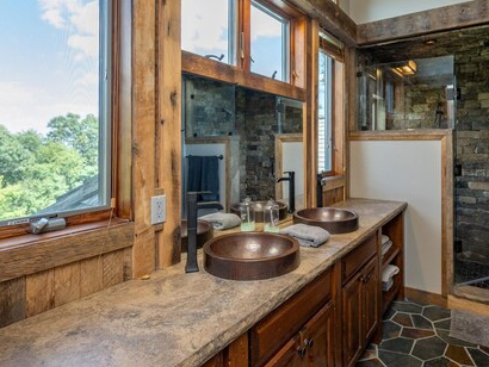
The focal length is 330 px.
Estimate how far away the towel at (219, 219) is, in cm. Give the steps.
Opposite edges: (200, 221), (237, 215)
True span: about 20.2 cm
Apparent span = sqrt((237 - 200)^2 + (221 - 215)^2) = 37 px
Distance from the camera = focal length * true span / apparent span = 330 * 20.2 / 37 = 180.2 cm
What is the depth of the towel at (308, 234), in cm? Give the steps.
Opposite edges: (279, 230), (328, 240)
True span: about 25.1 cm
Apparent span = sqrt((328 - 279)^2 + (240 - 230)^2) = 50 px
Distance from the camera = focal length * true span / apparent span = 330 * 25.1 / 50 = 165.7 cm
